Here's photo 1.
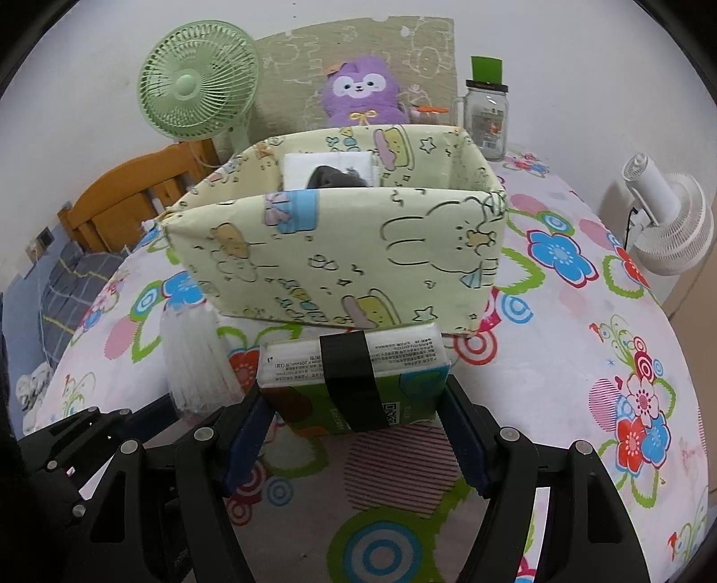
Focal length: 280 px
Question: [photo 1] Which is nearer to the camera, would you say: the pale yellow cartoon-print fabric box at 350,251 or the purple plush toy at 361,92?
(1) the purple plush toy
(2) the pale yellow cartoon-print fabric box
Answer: (2) the pale yellow cartoon-print fabric box

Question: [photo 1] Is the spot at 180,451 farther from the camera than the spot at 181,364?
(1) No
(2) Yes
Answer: (1) No

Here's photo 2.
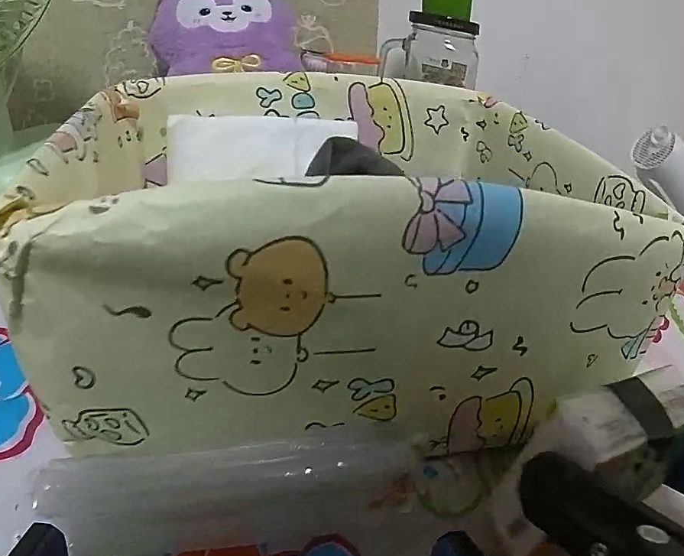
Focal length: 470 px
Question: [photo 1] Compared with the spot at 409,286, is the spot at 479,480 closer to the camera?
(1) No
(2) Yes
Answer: (2) Yes

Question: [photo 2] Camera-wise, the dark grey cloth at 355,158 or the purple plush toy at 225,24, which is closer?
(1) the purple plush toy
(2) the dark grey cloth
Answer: (2) the dark grey cloth

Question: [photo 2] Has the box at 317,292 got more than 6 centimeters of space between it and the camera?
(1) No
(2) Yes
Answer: (2) Yes

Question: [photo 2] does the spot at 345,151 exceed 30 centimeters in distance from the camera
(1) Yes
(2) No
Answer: (2) No

